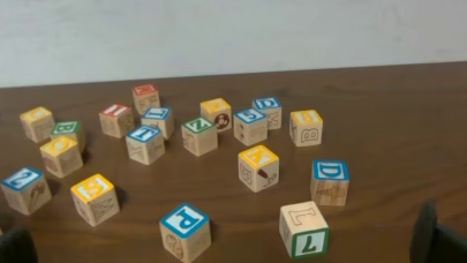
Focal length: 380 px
For my lab report, what is the width of the block at pixel 185,224?
=> 4.4 cm
Length of the straight line joining the block at pixel 185,224 and the cube at pixel 302,225?
=> 9.2 cm
